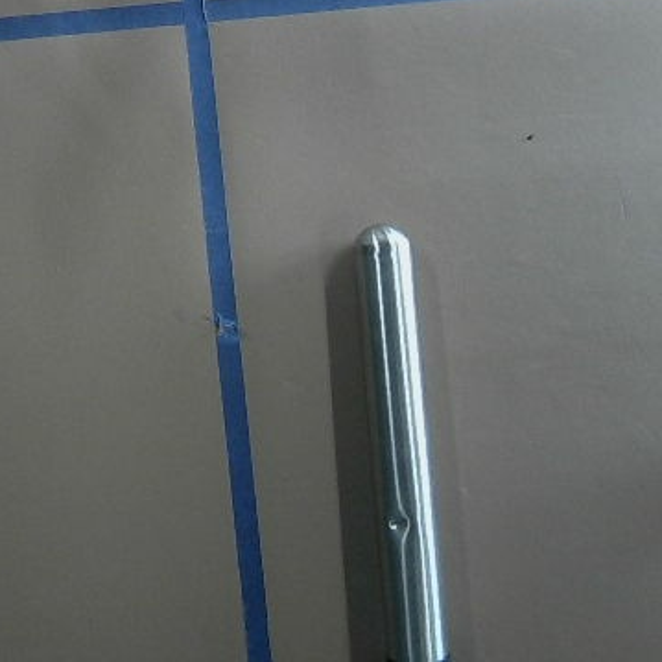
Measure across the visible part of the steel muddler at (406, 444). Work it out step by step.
Physical size ≈ 2.1 cm
Endpoints: (375, 447), (428, 442)
Size in the image = √((428 − 375)² + (447 − 442)²) = 53 px
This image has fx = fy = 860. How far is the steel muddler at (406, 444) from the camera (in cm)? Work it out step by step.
Distance from the camera = focal length × physical size / size in the image = 860 × 2.1 / 53 = 34.1 cm
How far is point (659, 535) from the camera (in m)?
0.363
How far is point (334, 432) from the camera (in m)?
0.359
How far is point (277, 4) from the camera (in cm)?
36.2
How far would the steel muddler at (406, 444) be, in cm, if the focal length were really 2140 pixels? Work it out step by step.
Distance from the camera = focal length × physical size / size in the image = 2140 × 2.1 / 53 = 84.8 cm
